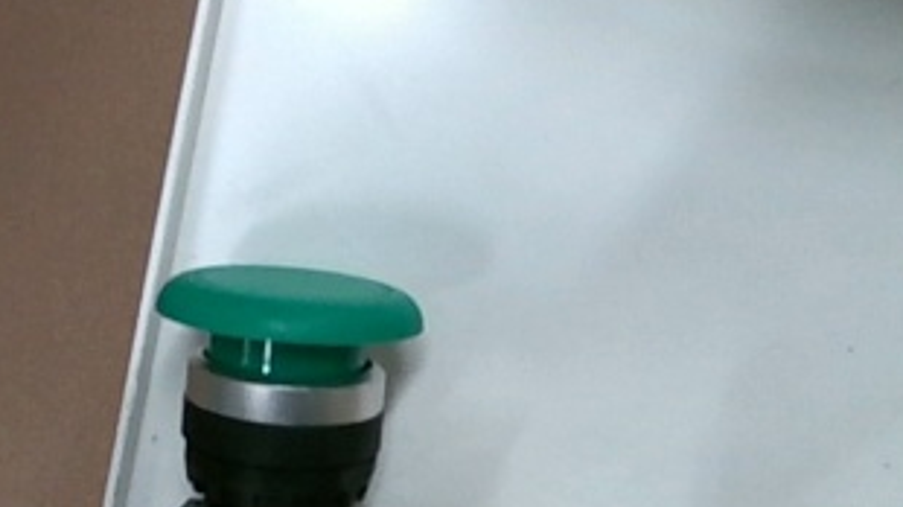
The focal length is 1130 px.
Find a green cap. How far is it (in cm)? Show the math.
Position in the image: (295, 327)
Endpoints: (187, 324), (420, 324)
Size in the image = 420 - 187 = 233 px
Actual size ≈ 3.2 cm
Distance = focal length · actual size / size in the image = 1130 · 3.2 / 233 = 15.5 cm
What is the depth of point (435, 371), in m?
0.177
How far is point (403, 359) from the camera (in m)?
0.177
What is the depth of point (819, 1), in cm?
17.2
